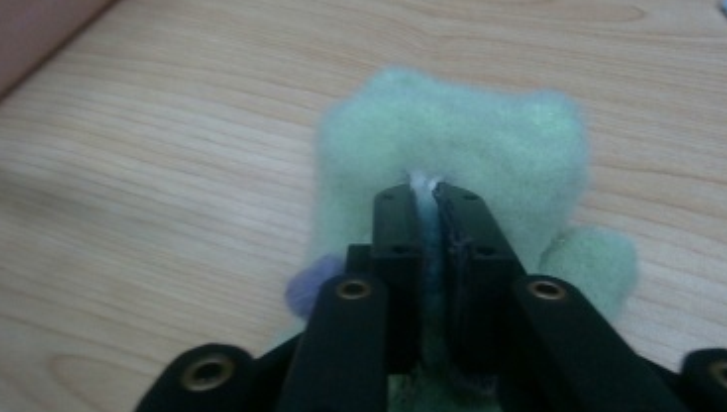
Query: Estimate the distance between the camera and the surface at [395, 286]. A rough figure will do. Use a full sentence.
Result: The camera is separated from the surface at [395, 286] by 74 mm.
Query: Which sits in front relative to the camera, the surface at [193, 70] or the surface at [527, 343]? Use a full sentence.
Result: Of the surface at [527, 343] and the surface at [193, 70], the one nearer the lens is the surface at [527, 343].
Query: Tell me how far into the scene the surface at [690, 121] sits, measured from the camera. A rough figure will do. Use a full sentence.
Result: Looking through the camera, the surface at [690, 121] is about 161 mm away.
Query: Checking: how far is the surface at [464, 371] from the surface at [690, 121]? A rough figure will do. Use a full sentence.
Result: distance from the surface at [464, 371] to the surface at [690, 121] is roughly 150 mm
Query: From where this photo was taken, how far away is the surface at [464, 371]? A rough figure will do. Use a full sentence.
Result: The surface at [464, 371] sits 79 mm from the camera.
